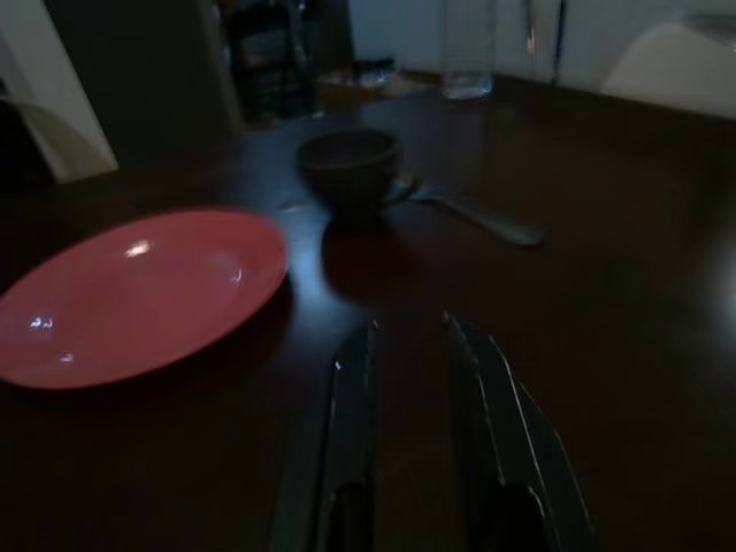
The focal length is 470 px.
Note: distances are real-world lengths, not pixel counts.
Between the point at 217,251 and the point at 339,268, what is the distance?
0.120 metres

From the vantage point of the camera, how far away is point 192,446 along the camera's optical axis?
255 mm

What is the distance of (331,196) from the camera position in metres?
0.413

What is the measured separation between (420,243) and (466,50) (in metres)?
0.436

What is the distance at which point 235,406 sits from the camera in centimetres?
27.7

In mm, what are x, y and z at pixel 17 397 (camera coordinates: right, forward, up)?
(-227, 299, -81)

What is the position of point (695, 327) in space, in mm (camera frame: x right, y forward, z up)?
(202, 292, -35)

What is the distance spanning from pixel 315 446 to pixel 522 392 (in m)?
0.035

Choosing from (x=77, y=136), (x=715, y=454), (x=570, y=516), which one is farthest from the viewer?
(x=77, y=136)

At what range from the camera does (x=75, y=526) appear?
0.226 meters

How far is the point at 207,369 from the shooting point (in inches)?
11.95

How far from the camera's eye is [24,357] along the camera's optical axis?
31.2 cm

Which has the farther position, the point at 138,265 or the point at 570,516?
the point at 138,265

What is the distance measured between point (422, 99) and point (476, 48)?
111mm

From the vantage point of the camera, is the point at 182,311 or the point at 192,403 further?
the point at 182,311

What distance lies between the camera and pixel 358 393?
78mm

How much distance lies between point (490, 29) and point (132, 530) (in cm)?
73.6

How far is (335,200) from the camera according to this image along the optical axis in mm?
415

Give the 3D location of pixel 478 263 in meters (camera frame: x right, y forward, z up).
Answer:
(0.086, 0.378, 0.006)

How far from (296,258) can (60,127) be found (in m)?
0.854

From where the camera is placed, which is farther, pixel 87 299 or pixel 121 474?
pixel 87 299

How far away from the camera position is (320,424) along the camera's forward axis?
0.073 metres

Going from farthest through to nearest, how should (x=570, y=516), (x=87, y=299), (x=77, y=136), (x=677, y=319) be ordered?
1. (x=77, y=136)
2. (x=87, y=299)
3. (x=677, y=319)
4. (x=570, y=516)
